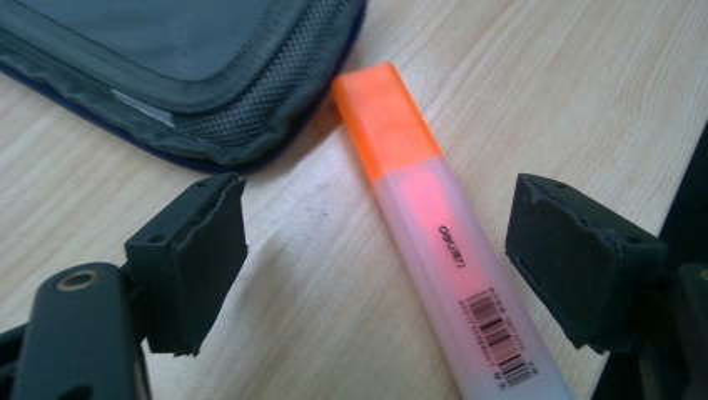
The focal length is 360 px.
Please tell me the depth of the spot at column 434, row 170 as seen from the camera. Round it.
Roughly 11 cm from the viewpoint.

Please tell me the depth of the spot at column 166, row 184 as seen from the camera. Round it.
Roughly 13 cm from the viewpoint.

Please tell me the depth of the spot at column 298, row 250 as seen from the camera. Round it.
Roughly 12 cm from the viewpoint.

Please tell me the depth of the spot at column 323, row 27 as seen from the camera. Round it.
Roughly 12 cm from the viewpoint.

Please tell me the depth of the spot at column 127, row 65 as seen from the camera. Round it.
Roughly 13 cm from the viewpoint.

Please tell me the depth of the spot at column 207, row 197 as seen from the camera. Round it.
Roughly 8 cm from the viewpoint.

